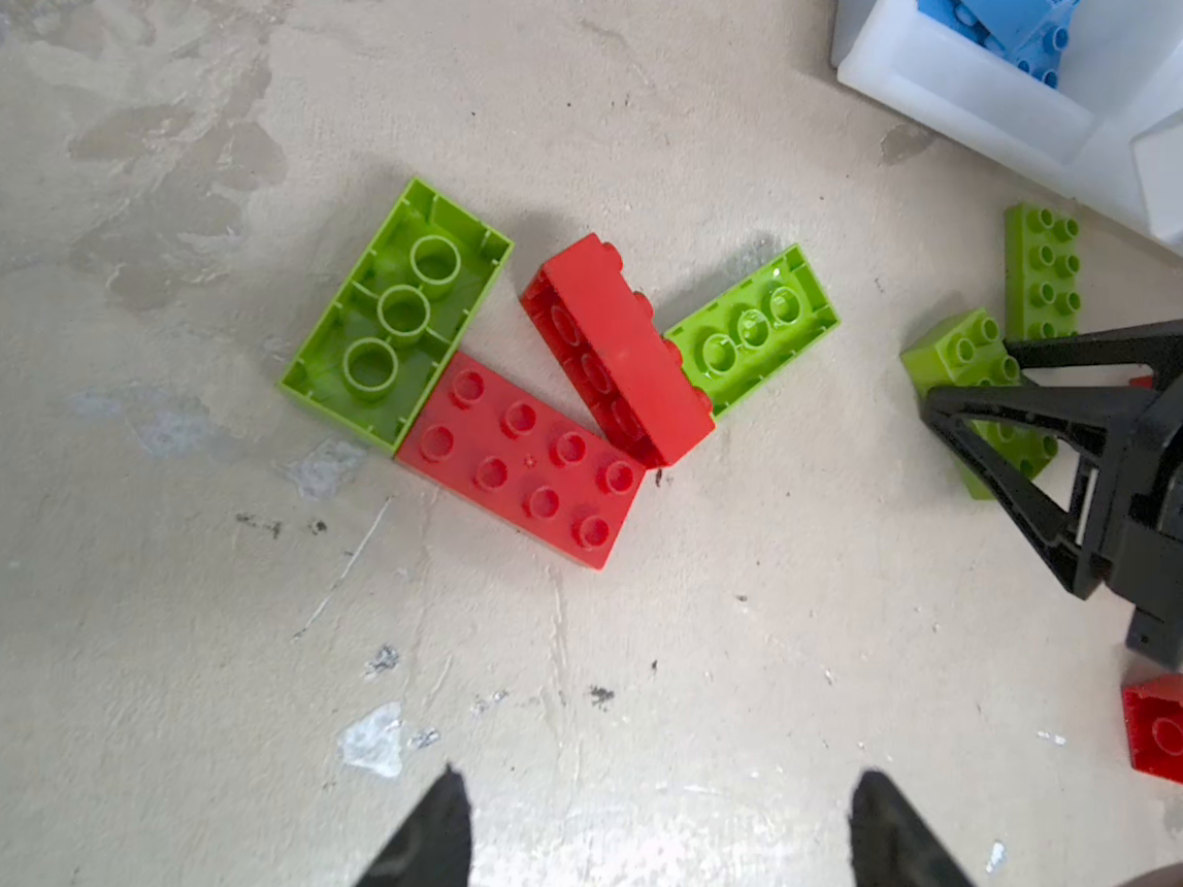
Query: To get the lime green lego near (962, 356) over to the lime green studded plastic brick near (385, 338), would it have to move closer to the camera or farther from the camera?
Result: Closer.
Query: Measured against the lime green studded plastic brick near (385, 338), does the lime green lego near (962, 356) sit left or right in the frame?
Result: Right.
